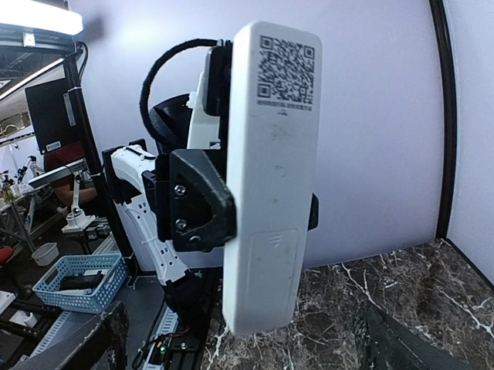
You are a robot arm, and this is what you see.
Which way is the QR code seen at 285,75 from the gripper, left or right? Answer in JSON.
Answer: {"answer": "right"}
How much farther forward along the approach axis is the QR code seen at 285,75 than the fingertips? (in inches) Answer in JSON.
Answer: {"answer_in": 1.8}
